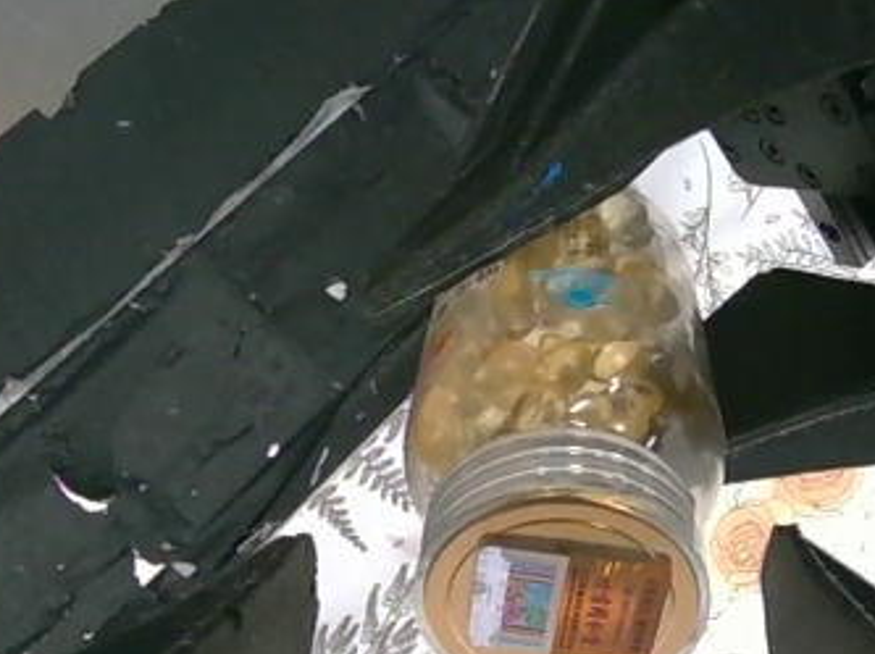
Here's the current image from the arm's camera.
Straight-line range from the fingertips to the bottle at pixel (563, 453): 2 centimetres.
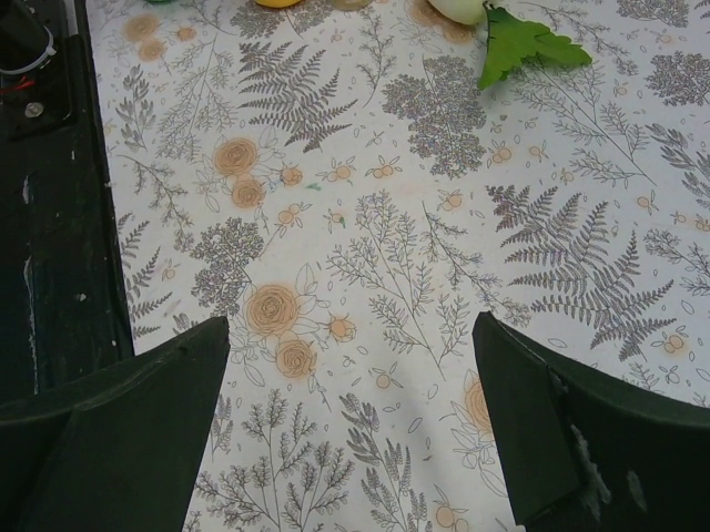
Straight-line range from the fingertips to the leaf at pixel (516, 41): 32 centimetres.
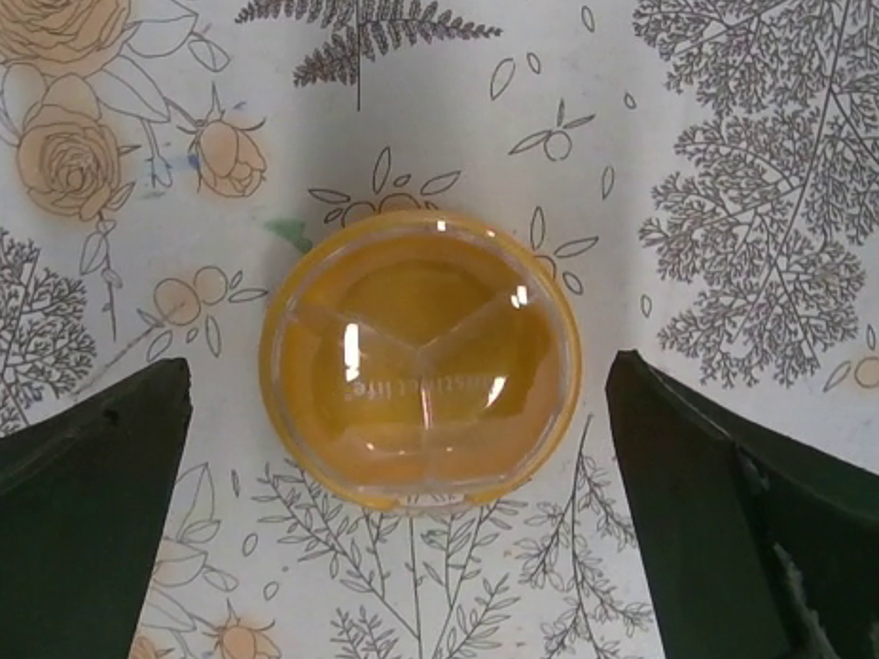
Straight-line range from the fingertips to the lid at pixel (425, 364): 3 centimetres.
